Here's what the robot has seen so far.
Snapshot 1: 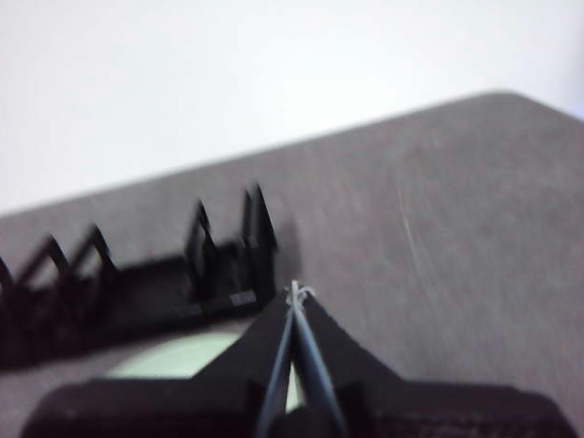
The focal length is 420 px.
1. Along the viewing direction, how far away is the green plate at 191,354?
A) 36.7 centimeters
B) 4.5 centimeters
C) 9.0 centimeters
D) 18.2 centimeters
A
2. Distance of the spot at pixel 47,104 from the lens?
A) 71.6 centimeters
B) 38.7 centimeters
A
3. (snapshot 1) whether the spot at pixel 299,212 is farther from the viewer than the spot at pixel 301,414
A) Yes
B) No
A
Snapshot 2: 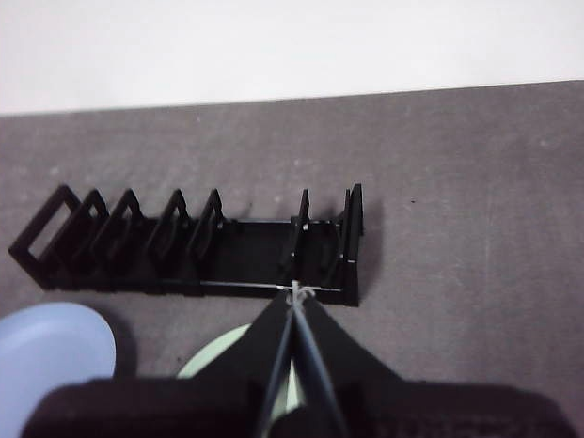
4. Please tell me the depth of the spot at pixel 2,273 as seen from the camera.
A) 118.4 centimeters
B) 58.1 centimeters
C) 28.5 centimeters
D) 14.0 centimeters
B
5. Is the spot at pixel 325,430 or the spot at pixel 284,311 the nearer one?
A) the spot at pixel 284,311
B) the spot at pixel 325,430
B
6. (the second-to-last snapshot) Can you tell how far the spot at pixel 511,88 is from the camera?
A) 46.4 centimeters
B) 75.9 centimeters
B
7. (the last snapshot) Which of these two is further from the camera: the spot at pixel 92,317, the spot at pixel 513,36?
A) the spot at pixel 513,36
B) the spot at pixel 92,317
A
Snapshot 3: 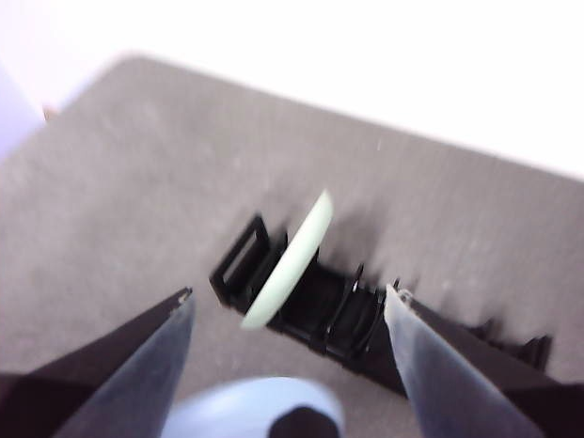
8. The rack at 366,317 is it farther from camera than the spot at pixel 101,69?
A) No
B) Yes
A
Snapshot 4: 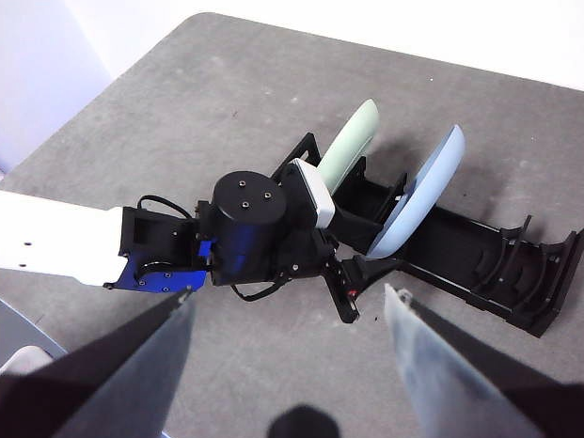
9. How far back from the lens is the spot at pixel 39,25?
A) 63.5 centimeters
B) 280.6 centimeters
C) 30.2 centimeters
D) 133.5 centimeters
D
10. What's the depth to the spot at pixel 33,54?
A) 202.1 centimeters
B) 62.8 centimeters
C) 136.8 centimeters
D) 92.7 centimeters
C
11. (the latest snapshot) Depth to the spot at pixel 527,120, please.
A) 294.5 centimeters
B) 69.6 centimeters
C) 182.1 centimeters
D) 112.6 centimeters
B
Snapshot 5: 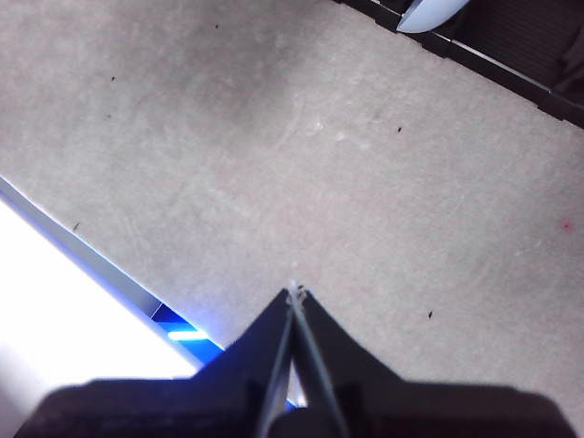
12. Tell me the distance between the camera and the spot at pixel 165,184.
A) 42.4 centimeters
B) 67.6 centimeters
A
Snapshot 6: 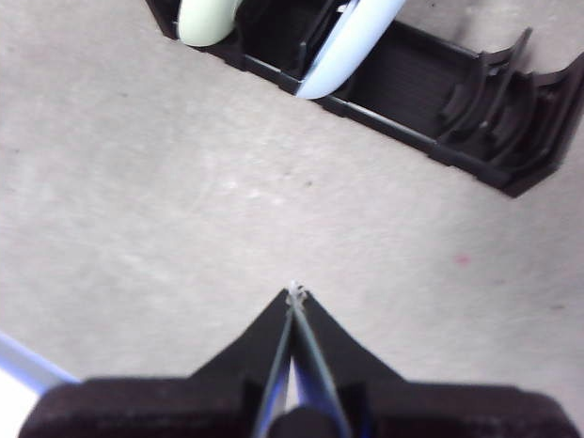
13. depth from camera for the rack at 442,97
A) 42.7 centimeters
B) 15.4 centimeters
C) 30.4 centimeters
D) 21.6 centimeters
A
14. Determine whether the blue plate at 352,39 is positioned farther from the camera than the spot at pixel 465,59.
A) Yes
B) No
B
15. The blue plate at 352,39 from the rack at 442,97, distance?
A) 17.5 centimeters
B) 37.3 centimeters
A
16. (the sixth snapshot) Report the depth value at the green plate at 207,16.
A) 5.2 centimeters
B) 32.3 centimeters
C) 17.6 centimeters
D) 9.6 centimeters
B
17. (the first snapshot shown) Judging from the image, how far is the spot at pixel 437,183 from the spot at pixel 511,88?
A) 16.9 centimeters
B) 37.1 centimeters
B
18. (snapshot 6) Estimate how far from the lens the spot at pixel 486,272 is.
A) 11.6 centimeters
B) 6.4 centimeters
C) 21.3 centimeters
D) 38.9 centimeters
D
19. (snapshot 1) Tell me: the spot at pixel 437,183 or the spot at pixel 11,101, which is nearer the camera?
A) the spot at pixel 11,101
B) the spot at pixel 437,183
B
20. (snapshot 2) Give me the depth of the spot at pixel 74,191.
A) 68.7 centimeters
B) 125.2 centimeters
A
